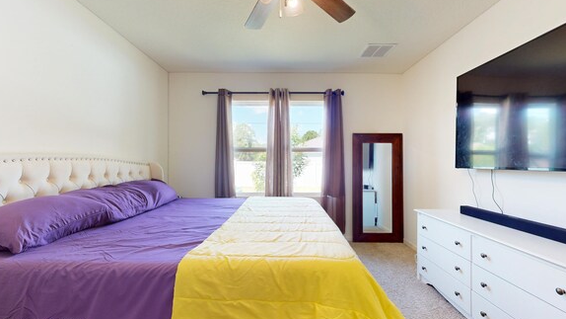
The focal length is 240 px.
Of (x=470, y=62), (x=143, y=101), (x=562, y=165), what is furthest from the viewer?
(x=143, y=101)

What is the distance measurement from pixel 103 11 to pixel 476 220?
371cm

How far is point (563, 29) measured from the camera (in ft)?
4.68

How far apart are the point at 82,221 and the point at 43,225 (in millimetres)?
230

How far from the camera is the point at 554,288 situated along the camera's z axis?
3.81 ft

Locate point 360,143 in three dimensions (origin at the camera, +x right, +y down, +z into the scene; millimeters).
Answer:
(1159, -233, 3586)

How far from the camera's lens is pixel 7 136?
1.58m

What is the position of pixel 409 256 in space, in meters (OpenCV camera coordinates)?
(1.58, 1.20, 2.96)

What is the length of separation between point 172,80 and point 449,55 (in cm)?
365

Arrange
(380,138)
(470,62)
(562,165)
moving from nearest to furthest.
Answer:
(562,165)
(470,62)
(380,138)

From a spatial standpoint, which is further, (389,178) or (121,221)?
(389,178)

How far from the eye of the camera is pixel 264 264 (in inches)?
41.3

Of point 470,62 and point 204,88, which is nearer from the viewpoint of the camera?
point 470,62

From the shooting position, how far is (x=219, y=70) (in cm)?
358

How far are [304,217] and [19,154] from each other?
1958 millimetres

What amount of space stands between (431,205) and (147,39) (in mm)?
3819

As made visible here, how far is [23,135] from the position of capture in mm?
1668

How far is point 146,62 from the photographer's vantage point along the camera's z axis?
312 cm

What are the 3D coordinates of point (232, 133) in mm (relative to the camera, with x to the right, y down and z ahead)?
(-749, -378, 3599)

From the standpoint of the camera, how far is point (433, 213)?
7.31ft

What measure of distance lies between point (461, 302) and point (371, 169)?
81.0 inches

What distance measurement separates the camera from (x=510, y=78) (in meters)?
1.76

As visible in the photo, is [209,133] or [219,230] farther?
[209,133]
